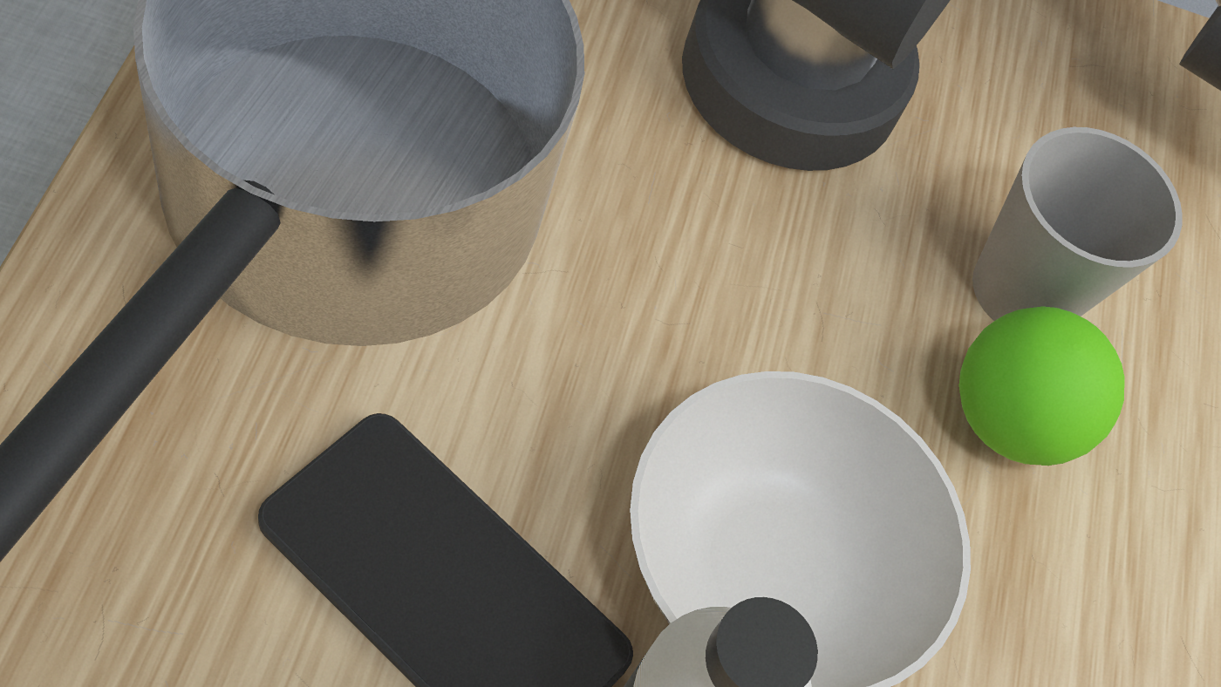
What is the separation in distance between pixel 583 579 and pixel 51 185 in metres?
0.28

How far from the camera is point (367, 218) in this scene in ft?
1.71

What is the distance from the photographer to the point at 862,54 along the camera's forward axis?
0.66 metres

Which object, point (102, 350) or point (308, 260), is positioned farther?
point (308, 260)

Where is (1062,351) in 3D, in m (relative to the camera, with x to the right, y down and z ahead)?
(0.181, 0.003, 0.587)

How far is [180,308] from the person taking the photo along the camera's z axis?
0.48 m

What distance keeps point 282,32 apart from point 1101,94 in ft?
1.35

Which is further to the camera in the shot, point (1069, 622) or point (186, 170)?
point (1069, 622)

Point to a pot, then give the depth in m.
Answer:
[331,146], 0.645 m

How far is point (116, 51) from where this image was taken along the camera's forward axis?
4.638 feet

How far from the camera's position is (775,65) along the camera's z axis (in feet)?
2.20

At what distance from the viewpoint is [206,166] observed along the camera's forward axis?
0.52 meters

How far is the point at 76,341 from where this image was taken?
580 mm

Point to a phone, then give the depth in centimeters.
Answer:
(435, 570), 55.3 centimeters

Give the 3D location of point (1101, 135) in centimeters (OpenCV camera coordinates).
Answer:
(21.2, -9.0, 63.4)

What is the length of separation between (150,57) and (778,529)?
30.8cm

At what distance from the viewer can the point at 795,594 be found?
1.906ft

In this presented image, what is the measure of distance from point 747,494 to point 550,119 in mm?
179

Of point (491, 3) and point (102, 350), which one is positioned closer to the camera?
point (102, 350)
